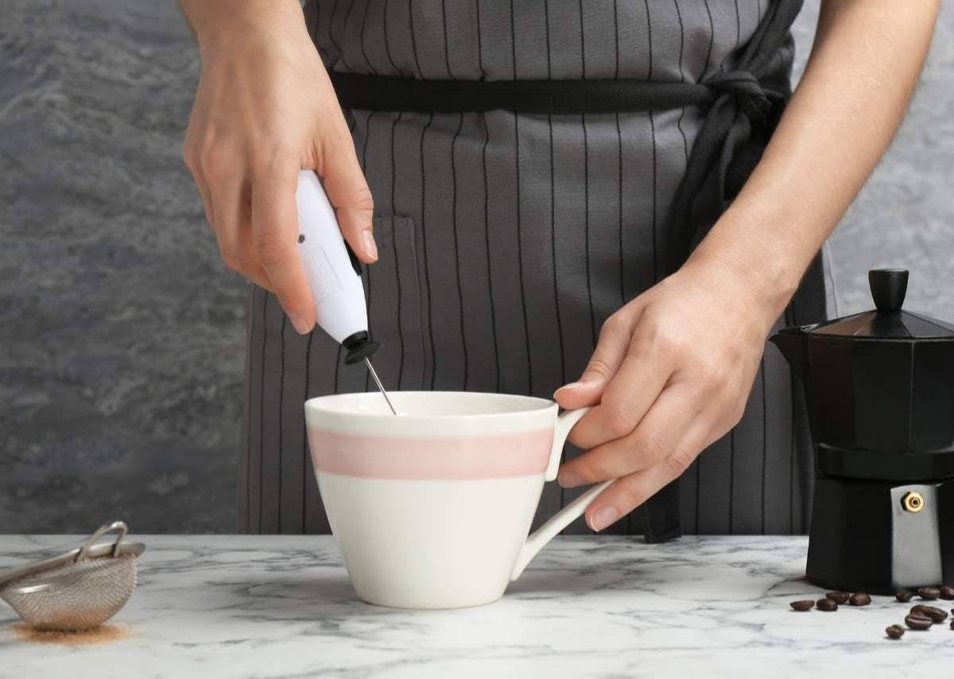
Q1. From the camera's viewpoint, is point (x=254, y=490) closer in than the mug rim?
A1. No

Q2. From the camera's viewpoint, is the white ceramic cup closer in than point (x=436, y=335)?
A2. Yes

Q3. From the camera's viewpoint, is point (x=444, y=126) closer in than the milk frother?
A3. No

Q4. Where along the depth axis is point (x=440, y=457), counting from the camera? Use cm.
A4. Roughly 93.7 cm

Q5. Point (x=254, y=490) to the milk frother near (x=333, y=275), how far? Use cm.
A5. Roughly 35.1 cm

